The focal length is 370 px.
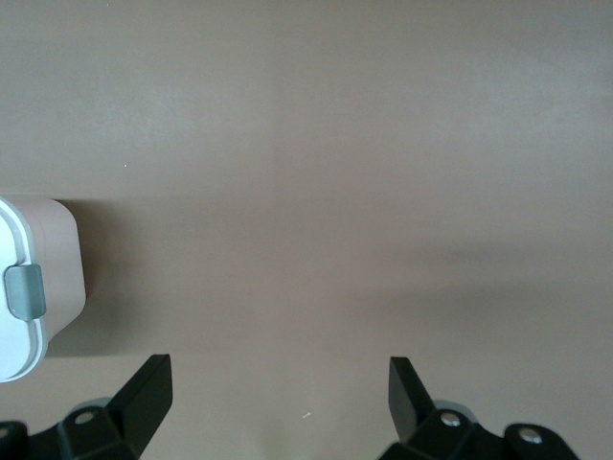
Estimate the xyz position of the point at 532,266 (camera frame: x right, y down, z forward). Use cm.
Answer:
(34.8, 5.5, 57.3)

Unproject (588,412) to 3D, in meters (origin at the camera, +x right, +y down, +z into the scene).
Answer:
(0.467, 0.302, 0.614)

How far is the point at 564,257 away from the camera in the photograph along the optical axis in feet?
1.872

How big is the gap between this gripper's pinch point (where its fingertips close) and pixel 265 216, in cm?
40.9

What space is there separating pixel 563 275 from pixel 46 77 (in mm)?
829

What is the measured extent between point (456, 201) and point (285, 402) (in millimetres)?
424

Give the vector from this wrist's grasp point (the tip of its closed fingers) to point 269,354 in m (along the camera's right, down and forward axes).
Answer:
(-0.053, 0.139, 0.436)

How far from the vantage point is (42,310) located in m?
0.441

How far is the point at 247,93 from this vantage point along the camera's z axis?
0.530m

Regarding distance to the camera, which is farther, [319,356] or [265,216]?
[319,356]

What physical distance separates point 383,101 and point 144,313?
1.614 feet

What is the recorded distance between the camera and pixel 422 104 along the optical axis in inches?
20.95

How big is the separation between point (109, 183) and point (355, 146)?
0.371 metres

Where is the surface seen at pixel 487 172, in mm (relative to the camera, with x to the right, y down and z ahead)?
(265, -89, 549)

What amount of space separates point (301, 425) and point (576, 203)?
56.2 centimetres

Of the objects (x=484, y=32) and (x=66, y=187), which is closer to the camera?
(x=484, y=32)

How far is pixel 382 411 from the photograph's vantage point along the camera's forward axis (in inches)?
24.29

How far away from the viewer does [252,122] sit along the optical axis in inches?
21.13

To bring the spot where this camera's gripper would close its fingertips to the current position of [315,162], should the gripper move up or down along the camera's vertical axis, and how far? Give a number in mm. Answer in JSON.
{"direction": "up", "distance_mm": 161}

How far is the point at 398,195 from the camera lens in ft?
1.820

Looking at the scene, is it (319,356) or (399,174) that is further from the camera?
(319,356)

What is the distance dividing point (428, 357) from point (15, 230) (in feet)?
1.958

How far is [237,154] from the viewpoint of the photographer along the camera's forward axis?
545 mm

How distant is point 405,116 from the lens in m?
0.535

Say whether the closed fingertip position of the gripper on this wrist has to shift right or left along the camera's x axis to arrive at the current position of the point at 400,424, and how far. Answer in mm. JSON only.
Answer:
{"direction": "right", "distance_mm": 44}
